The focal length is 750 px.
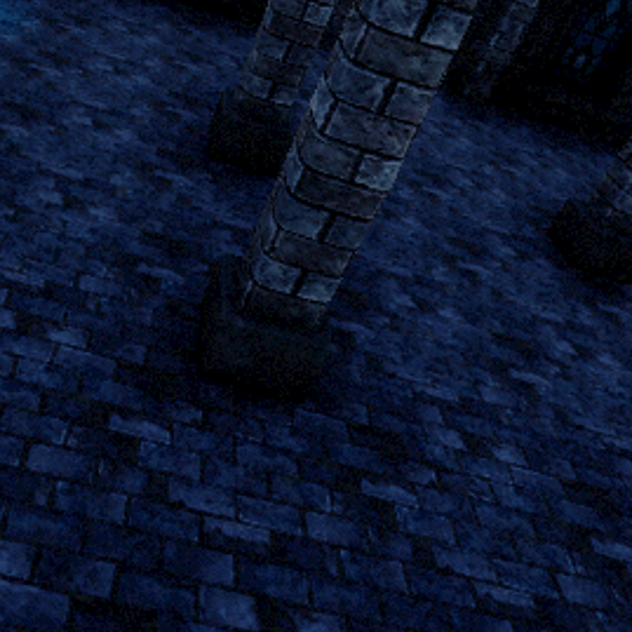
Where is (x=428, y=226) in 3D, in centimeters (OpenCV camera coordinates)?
(110, -96, 783)

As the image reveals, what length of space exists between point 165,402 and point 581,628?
2.50 metres

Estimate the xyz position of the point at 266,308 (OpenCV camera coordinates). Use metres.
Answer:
(-0.32, -0.07, 4.54)

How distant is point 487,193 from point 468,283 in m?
2.43

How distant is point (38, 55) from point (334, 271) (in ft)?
16.4

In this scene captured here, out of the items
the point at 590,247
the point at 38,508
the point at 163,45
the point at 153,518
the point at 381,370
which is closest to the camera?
the point at 38,508

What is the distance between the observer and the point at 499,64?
11.9 metres

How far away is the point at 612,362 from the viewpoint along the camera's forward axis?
7074 mm

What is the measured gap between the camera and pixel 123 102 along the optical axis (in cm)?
734

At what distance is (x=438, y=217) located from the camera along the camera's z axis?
26.6 ft

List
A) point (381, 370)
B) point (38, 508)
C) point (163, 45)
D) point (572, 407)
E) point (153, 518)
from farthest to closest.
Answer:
1. point (163, 45)
2. point (572, 407)
3. point (381, 370)
4. point (153, 518)
5. point (38, 508)

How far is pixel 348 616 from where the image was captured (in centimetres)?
394

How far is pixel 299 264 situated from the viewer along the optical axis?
14.3 feet

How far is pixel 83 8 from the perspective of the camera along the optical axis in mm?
9080

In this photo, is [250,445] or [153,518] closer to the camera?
[153,518]

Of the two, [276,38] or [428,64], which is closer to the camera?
[428,64]

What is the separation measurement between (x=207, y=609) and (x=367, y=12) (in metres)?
2.89

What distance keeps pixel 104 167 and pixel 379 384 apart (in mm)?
2904

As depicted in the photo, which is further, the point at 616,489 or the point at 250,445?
the point at 616,489

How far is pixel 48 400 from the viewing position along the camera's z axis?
408cm

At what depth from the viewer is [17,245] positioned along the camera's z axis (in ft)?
16.2

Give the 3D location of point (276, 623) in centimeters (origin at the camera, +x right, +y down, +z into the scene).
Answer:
(-22, 137, 373)

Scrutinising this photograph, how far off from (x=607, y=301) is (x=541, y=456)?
9.95 feet
